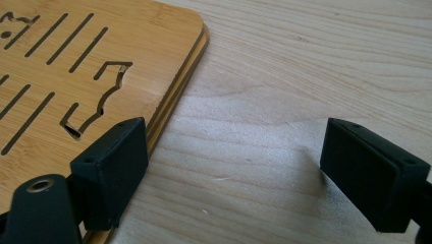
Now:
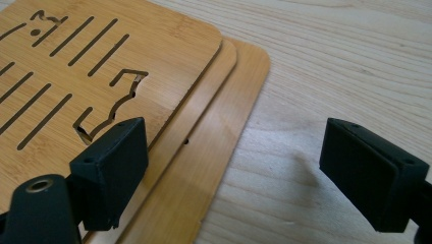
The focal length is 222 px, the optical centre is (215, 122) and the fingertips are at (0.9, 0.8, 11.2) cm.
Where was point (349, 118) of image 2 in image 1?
[283, 81]
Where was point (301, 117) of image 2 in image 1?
[237, 83]
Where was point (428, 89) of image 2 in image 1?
[358, 52]
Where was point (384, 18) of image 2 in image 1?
out of view
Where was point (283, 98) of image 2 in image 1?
[222, 67]
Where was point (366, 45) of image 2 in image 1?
[303, 15]
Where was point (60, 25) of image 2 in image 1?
[32, 25]
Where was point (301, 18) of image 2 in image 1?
out of view
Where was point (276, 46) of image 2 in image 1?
[218, 20]
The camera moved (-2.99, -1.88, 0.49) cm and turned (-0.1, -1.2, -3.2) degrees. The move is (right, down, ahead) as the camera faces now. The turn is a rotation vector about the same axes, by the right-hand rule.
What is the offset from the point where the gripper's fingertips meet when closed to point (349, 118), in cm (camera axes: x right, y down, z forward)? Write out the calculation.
Same point in image 1: (283, 81)
Lens distortion: small
Without the rotation = (283, 81) rotated by (0.1, 1.2, 3.2) degrees = (290, 84)
Shift in x = 290 − 349 = -59 px
Pixels from centre = 290 − 215 = 75 px
Depth = (focal length × move right − pixels from centre × move ahead) ÷ shift = (222 × (-2.99) − 75 × 0.49) ÷ (-59) = (-663.78 − 36.75) ÷ (-59) = -700.53 ÷ (-59) = 11.9 cm
Right of the camera = (x − centre x) × depth ÷ focal length = (349 − 215) × 11.9 ÷ 222 = 7.2 cm
Down from the camera = (y − centre y) × depth ÷ focal length = (118 − 122) × 11.9 ÷ 222 = -0.2 cm
Offset = (right, down, depth) − fingertips = (7.2, -0.2, 11.9) − (0.9, 0.8, 11.2) = (6.3, -1.0, 0.7) cm
Between the fingers? no
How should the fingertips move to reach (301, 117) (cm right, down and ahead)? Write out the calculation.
Same point in image 1: (237, 83)
Lens distortion: small
Without the rotation = (237, 83) rotated by (0.1, 1.2, 3.2) degrees = (244, 84)
Shift in x = 244 − 301 = -57 px
Pixels from centre = 244 − 215 = 29 px
Depth = (focal length × move right − pixels from centre × move ahead) ÷ shift = (222 × (-2.99) − 29 × 0.49) ÷ (-57) = (-663.78 − 14.21) ÷ (-57) = -677.99 ÷ (-57) = 11.9 cm
Right of the camera = (x − centre x) × depth ÷ focal length = (301 − 215) × 11.9 ÷ 222 = 4.6 cm
Down from the camera = (y − centre y) × depth ÷ focal length = (117 − 122) × 11.9 ÷ 222 = -0.3 cm
Offset = (right, down, depth) − fingertips = (4.6, -0.3, 11.9) − (0.9, 0.8, 11.2) = (3.7, -1.1, 0.7) cm
Between the fingers? maybe
